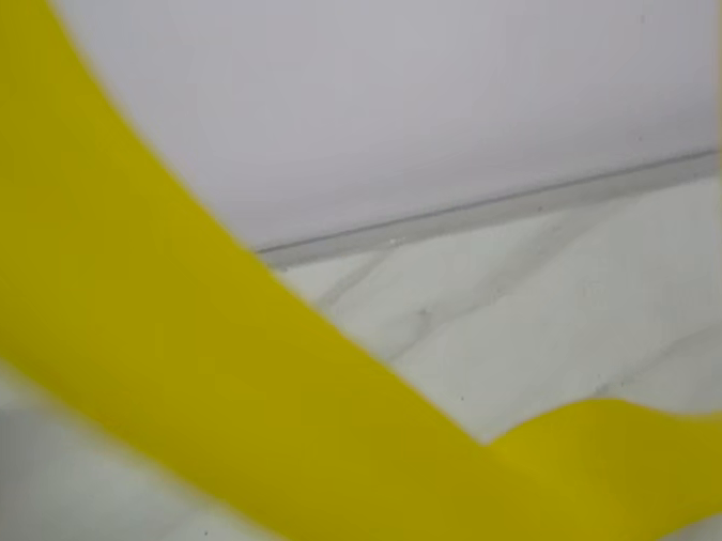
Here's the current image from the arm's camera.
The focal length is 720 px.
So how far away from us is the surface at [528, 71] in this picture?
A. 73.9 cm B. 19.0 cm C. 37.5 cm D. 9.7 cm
C.
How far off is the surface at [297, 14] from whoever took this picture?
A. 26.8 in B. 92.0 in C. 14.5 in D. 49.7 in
C.
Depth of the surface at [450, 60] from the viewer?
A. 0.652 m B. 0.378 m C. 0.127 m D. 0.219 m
B.
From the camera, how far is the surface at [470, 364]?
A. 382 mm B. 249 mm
A.
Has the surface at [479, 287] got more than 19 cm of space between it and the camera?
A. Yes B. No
A.
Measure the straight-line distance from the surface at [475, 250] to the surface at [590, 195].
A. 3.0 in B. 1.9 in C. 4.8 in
A.
